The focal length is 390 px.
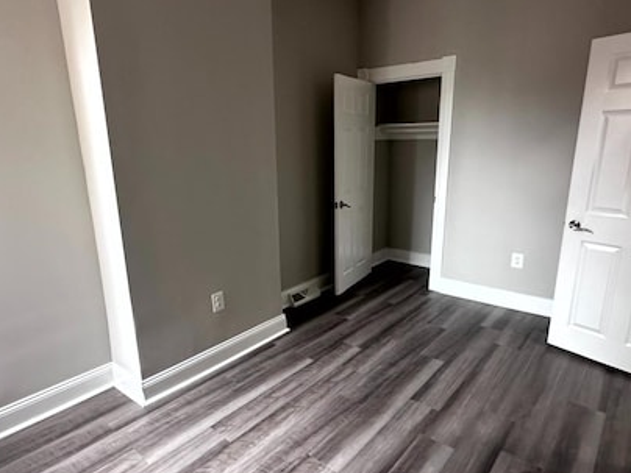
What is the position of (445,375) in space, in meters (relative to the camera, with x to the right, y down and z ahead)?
(0.81, 0.87, 2.41)

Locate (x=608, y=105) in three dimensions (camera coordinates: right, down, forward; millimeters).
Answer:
(1715, -764, 2332)

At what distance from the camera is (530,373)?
243 cm

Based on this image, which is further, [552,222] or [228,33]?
[552,222]

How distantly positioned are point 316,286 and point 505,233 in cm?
173

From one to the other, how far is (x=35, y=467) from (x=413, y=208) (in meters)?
3.86

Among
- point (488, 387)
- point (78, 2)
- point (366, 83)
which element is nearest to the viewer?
point (78, 2)

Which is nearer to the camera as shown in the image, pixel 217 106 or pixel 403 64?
pixel 217 106

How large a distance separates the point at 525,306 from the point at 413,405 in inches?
67.9

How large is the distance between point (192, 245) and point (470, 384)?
186 centimetres

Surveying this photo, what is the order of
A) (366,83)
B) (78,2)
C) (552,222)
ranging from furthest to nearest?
1. (366,83)
2. (552,222)
3. (78,2)

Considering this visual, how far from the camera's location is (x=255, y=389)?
2.28m

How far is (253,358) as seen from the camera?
2623 mm

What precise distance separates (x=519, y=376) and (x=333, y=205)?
201cm

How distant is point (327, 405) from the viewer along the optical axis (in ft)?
7.00

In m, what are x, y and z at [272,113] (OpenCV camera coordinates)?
(-0.30, -0.84, 2.68)

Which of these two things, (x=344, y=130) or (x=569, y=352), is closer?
(x=569, y=352)

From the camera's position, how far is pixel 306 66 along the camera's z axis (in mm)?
3317

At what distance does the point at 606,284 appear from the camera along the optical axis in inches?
96.5

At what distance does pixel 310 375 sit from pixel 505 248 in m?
2.03

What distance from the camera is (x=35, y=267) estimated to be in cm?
194

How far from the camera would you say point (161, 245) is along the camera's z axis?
2129 millimetres

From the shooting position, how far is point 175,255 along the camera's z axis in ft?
7.23
